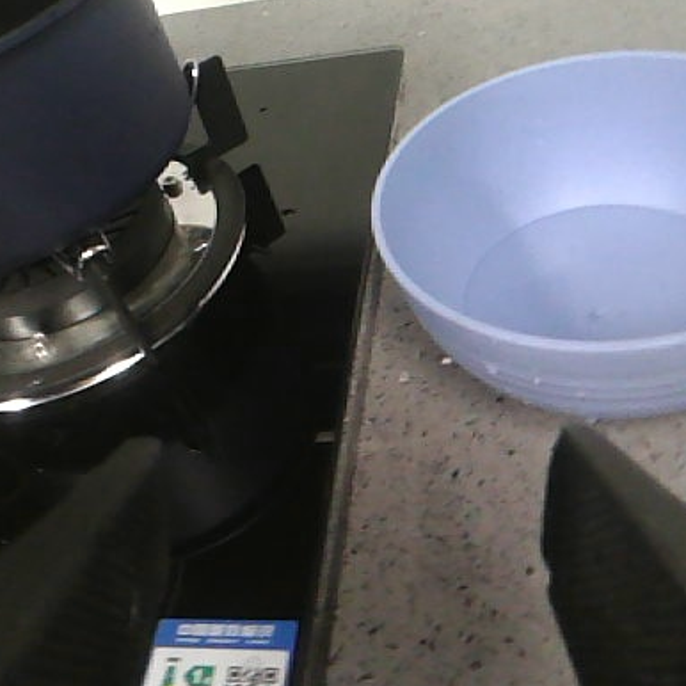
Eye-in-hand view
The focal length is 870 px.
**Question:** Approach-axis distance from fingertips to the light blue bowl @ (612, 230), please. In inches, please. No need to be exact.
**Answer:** around 9 in

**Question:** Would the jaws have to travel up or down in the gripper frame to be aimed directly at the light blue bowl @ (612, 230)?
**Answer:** down

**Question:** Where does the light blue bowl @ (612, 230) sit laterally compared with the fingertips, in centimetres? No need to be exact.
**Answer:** right: 10 cm

